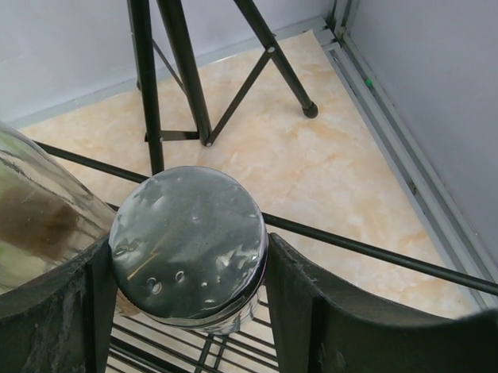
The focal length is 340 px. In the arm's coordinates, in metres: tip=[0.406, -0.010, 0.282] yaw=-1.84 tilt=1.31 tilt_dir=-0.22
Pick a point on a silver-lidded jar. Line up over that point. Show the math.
Silver-lidded jar: pixel (187, 234)
Going straight down, the gripper lands at: (193, 240)
Error right in the image: about 0.004 m
Error up in the image: about -0.006 m
Image right, in the arm's axes = (cos(yaw), sin(yaw)) = (cos(-1.84), sin(-1.84)) = (-0.266, -0.964)
Image up, in the arm's axes = (-sin(yaw), cos(yaw)) = (0.964, -0.266)
Move = error right * image right + error up * image up = 0.004 * (-0.266, -0.964) + (-0.006) * (0.964, -0.266) = (-0.007, -0.002) m
Goal = tip + move = (0.406, -0.010) + (-0.007, -0.002) = (0.399, -0.012) m
Length of the move = sqrt((-0.007)^2 + (-0.002)^2) = 0.007 m
Already lined up (within 0.02 m)? 0.007 < 0.02, so yes
